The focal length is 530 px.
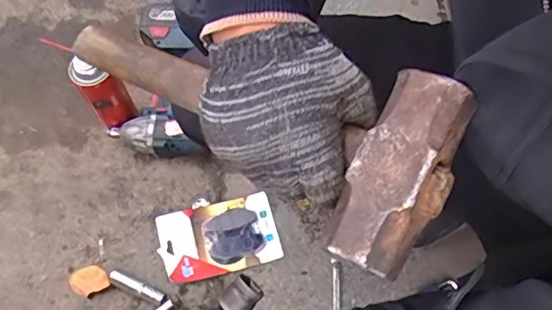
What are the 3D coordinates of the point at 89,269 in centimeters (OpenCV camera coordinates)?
(-26.5, 16.2, 75.3)

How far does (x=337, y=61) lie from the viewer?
1.047ft

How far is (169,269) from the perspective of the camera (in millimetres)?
746

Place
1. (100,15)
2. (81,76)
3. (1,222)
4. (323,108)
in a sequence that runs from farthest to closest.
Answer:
(100,15), (1,222), (81,76), (323,108)

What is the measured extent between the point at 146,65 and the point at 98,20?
1.915ft

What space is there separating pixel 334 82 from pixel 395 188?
7.2cm

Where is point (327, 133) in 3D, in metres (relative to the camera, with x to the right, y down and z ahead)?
(0.029, -0.012, 0.299)

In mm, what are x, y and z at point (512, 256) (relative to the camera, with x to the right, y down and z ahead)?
(206, 88, 463)

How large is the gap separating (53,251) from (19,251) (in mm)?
49

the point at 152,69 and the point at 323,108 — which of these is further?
the point at 152,69

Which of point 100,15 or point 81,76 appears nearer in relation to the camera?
point 81,76

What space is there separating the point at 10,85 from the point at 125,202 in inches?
11.86

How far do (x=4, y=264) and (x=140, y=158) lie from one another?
24.2cm

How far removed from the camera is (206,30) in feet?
1.104

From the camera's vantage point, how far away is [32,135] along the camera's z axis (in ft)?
2.782

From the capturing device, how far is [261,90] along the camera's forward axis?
11.89 inches

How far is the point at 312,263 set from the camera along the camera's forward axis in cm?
76.6

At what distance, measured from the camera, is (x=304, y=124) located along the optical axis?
29.1 centimetres

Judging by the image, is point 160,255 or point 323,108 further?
point 160,255

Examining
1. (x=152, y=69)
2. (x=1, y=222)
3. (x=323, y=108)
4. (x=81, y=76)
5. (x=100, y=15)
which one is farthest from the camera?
(x=100, y=15)

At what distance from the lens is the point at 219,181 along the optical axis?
0.812 metres

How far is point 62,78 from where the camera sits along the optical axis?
0.891 metres

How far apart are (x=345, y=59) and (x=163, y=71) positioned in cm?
15.5
